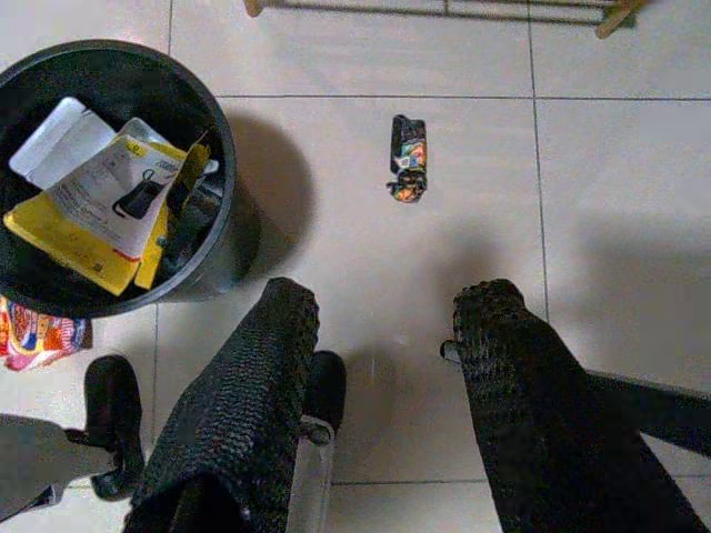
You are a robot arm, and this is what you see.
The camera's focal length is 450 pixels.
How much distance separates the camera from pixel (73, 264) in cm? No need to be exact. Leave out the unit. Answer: 39
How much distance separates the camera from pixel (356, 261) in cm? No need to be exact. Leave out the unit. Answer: 64
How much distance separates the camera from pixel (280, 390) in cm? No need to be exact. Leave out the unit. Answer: 7
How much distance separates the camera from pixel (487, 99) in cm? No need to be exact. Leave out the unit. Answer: 66
